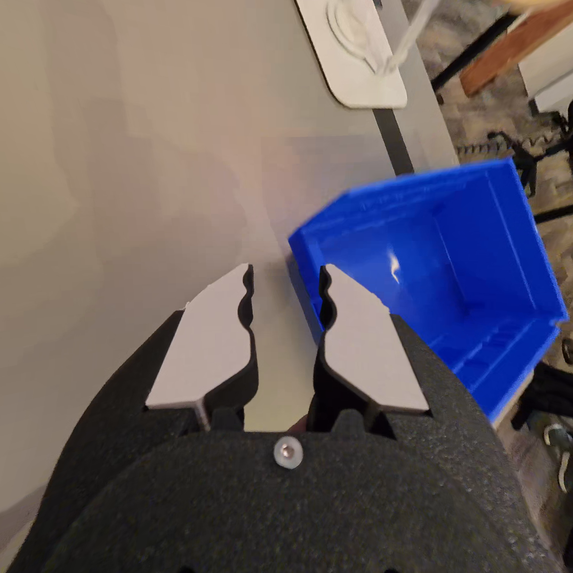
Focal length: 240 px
How far apart are pixel (570, 224) and pixel (129, 164) in real space, point to point in feet? Round it. Return JSON. Answer: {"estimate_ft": 14}
Tell me the distance from the viewpoint to pixel (563, 466). (Unit: feet) Round it. Return JSON. Answer: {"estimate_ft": 6}
What's the distance from my viewpoint to pixel (507, 98) in feet? Round it. Return JSON. Answer: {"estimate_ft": 8}
Tell me which of pixel (355, 131) and pixel (228, 189) is more distant from the lens. Return JSON. Answer: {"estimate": "pixel (355, 131)"}
Checking: how far is pixel (572, 278) from my camera right now in feet? Round it. Return JSON. Answer: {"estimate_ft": 8}
Is pixel (129, 164) nearer to the point the photo was taken from than pixel (570, 224)? Return JSON. Answer: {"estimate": true}
Distance from pixel (572, 278) to pixel (355, 131) in feet? Round it. Return JSON. Answer: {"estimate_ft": 12}
Please estimate how far pixel (228, 189) lies from pixel (563, 466). (Unit: feet) Round it. Return JSON. Answer: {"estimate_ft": 10}
